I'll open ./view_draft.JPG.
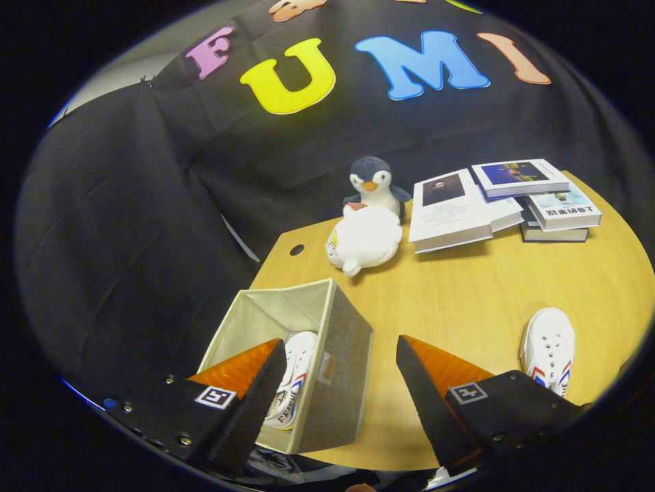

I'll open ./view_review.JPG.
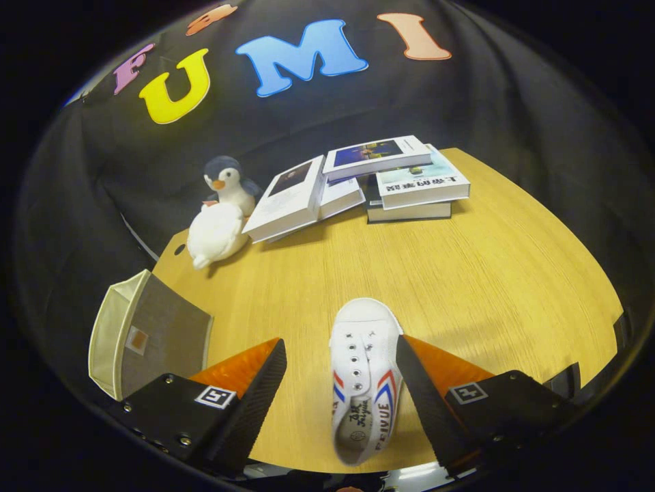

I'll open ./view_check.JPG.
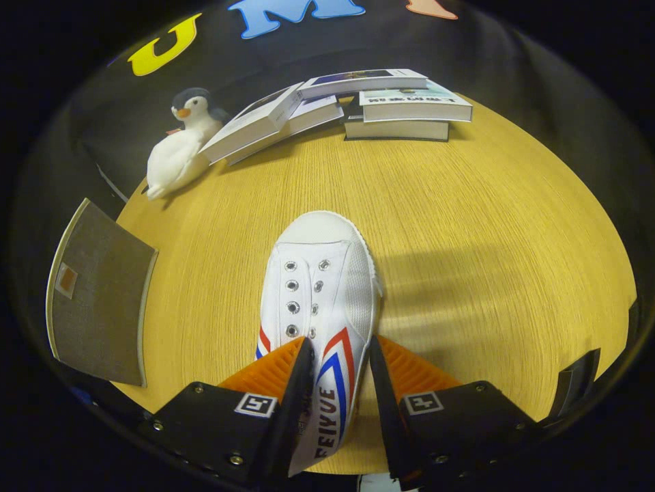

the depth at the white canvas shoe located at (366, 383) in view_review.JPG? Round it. 18cm.
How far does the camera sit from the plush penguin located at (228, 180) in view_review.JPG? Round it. 51cm.
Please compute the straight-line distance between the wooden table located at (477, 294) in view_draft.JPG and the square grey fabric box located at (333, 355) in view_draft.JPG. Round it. 28cm.
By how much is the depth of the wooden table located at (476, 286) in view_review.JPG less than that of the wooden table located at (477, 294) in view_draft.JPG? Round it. 7cm.
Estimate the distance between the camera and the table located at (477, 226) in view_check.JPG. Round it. 18cm.
